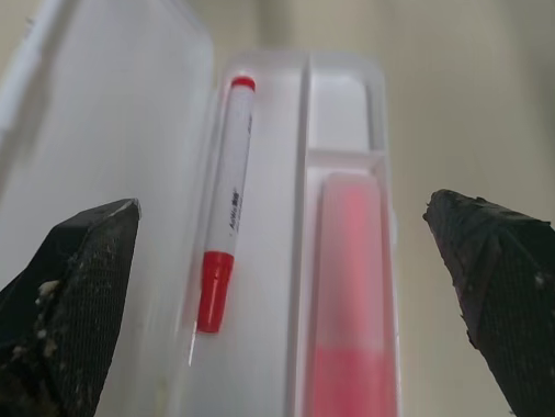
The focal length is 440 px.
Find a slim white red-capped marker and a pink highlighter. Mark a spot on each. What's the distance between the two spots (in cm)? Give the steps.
Slim white red-capped marker: pixel (226, 206), depth ≈ 19.7 cm
Pink highlighter: pixel (353, 375), depth ≈ 16.7 cm
Gap across the image ≈ 8.1 cm
Depth gap = 19.7 − 16.7 = 3.0 cm
Straight-line distance = √(gap across the image² + depth gap²) = √(8.1² + 3.0²) = 8.6 cm
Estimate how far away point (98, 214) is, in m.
0.085
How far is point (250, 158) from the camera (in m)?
0.216
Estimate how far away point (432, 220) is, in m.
0.100
